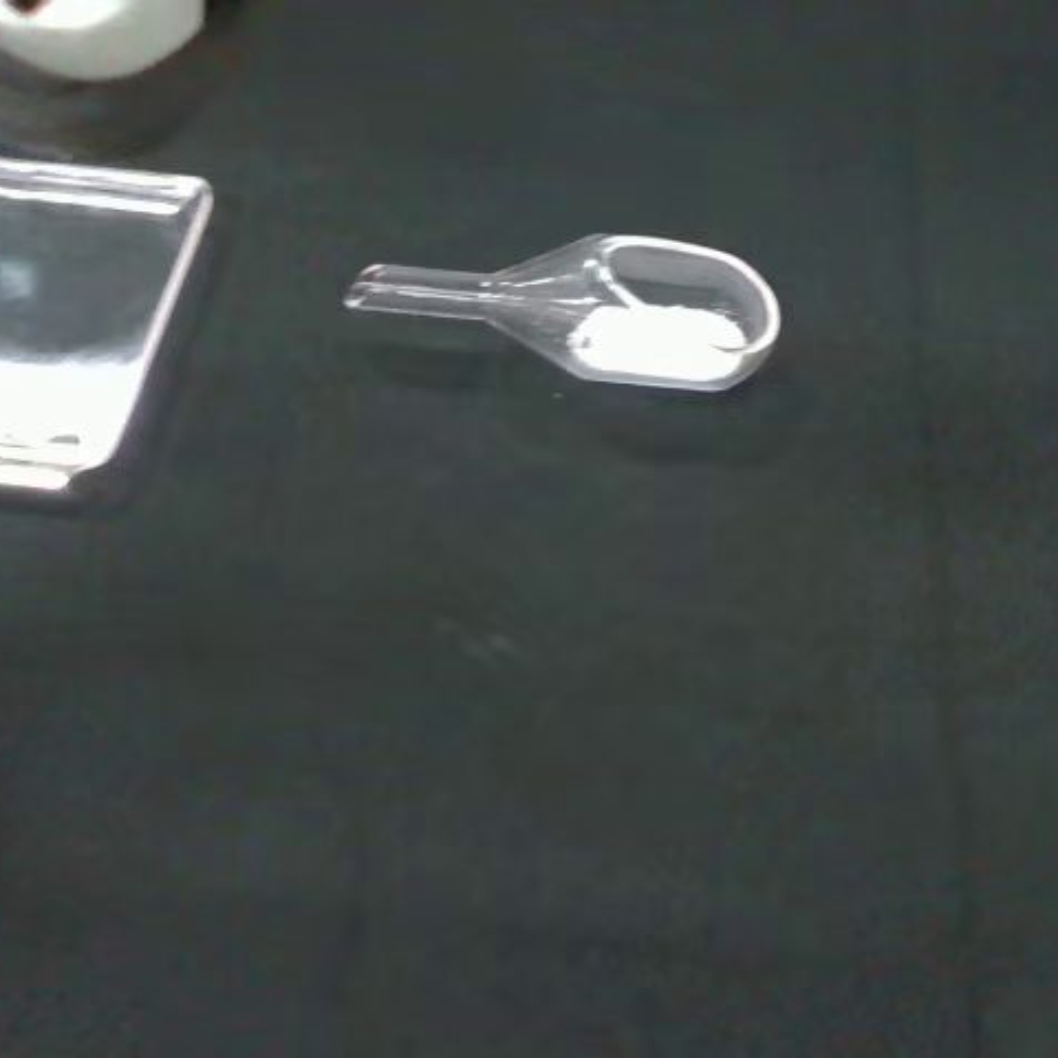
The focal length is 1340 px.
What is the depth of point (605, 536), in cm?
31.2
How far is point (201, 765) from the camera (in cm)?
28.1
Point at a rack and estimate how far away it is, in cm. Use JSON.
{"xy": [16, 333], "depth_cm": 34.5}
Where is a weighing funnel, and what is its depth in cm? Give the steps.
Pixel: (633, 329)
Edges: (352, 284), (778, 324)
Span in the image = sqrt((778 - 352)^2 + (324 - 284)^2) = 428 px
Actual span ≈ 11.1 cm
Distance from the camera = focal length * actual span / span in the image = 1340 * 11.1 / 428 = 34.8 cm
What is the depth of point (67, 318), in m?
0.348
